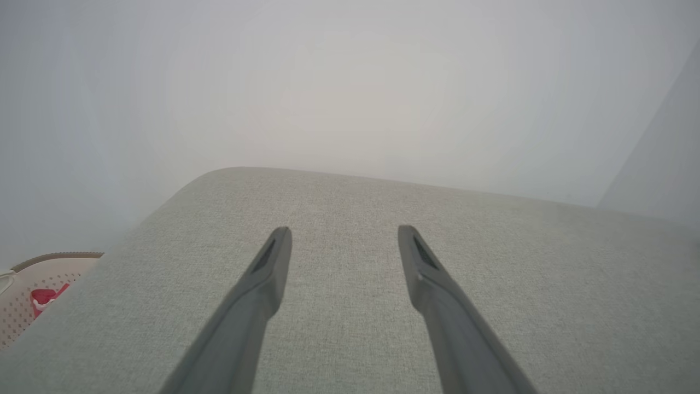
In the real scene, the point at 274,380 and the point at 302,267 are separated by 4.0 in, point to point.
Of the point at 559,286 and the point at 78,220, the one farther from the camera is the point at 78,220.
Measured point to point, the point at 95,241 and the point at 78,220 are 3.4 in apart.
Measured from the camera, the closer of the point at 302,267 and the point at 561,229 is the point at 302,267.
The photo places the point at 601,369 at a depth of 8.2 in.
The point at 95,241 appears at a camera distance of 26.8 in.
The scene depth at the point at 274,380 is 7.7 in.
